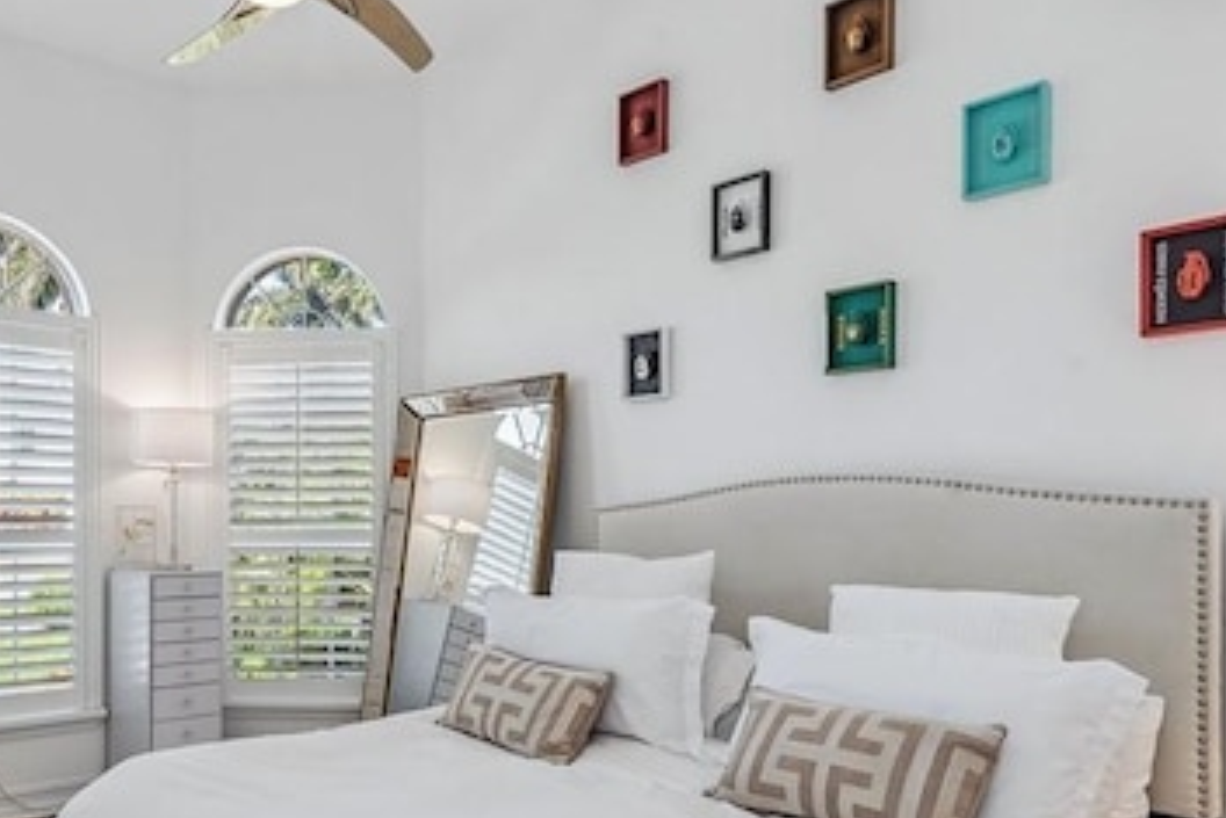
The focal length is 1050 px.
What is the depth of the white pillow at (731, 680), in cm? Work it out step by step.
Opposite edges: (734, 637), (715, 740)
Real size ≈ 28.6 cm
Size in the image = √((734 − 715)² + (740 − 637)²) = 105 px
Distance = focal length × real size / size in the image = 1050 × 28.6 / 105 = 286.0 cm
